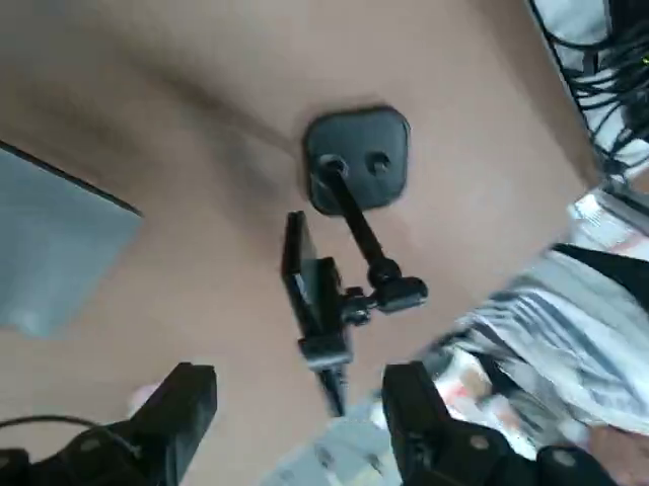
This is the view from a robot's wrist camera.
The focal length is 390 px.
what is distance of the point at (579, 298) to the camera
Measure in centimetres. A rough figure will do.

82 cm.

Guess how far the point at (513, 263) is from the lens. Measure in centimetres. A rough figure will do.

67 cm.

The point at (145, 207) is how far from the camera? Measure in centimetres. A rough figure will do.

42 cm.

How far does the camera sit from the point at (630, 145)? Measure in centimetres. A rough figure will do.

59 cm.

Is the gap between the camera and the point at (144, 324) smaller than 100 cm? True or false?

True.

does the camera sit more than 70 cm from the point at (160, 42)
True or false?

False.

